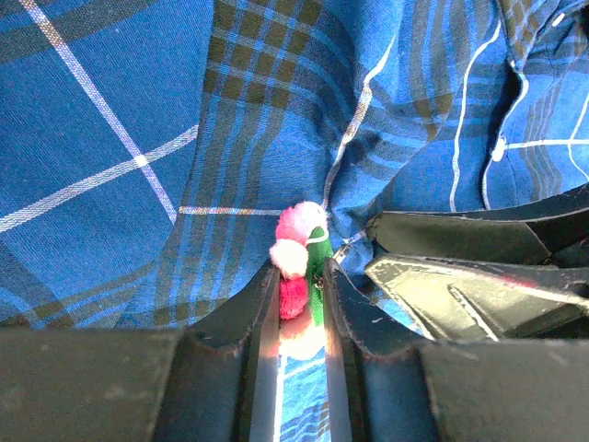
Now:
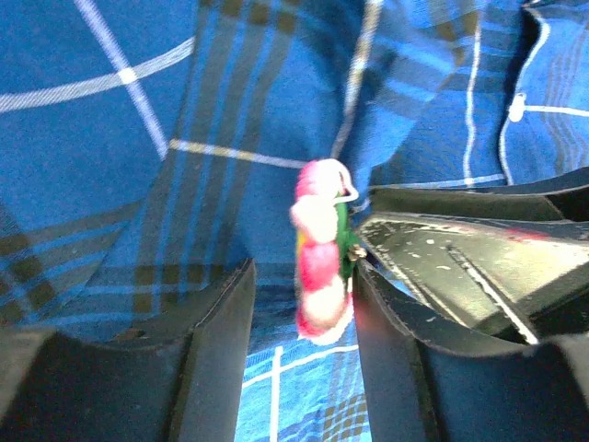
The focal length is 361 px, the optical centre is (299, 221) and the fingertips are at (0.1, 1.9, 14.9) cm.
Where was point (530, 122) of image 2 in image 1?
[510, 160]
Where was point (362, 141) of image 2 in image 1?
[343, 191]
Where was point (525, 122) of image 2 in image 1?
[506, 160]
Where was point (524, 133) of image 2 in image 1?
[504, 171]
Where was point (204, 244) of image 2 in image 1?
[211, 285]
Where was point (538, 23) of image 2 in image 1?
[520, 80]
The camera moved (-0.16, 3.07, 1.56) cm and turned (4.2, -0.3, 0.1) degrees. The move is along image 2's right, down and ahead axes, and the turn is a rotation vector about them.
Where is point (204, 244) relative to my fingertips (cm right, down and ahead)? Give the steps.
Match in image 1: (211, 285)
Lens distortion: small
Without the rotation = (211, 285) rotated by (-4.2, 0.3, -0.1) degrees = (212, 313)
Disparity in y = 313 - 244 = 69 px
Pixels from centre = 313 - 221 = 92 px
Depth = (focal length × move down - pixels from centre × move ahead) / disparity = (361 × 3.07 - 92 × 1.56) / 69 = (1108.27 - 143.52) / 69 = 964.75 / 69 = 14.0 cm
Right of the camera = (x - centre x) × depth / focal length = (204 - 299) × 14.0 / 361 = -3.7 cm
Down from the camera = (y - centre y) × depth / focal length = (244 - 221) × 14.0 / 361 = 0.9 cm
Offset = (right, down, depth) - fingertips = (-3.7, 0.9, 14.0) - (0.1, 1.9, 14.9) = (-3.8, -1.0, -0.9) cm
Between the fingers? maybe
